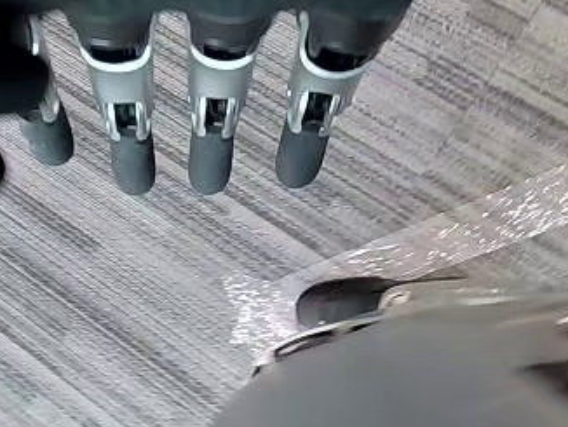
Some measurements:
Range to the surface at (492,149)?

23.5 inches.

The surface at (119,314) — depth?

24.0 inches.

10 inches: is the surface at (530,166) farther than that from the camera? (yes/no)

Yes.

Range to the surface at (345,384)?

6.7 inches.

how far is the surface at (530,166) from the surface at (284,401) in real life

19.4 inches.

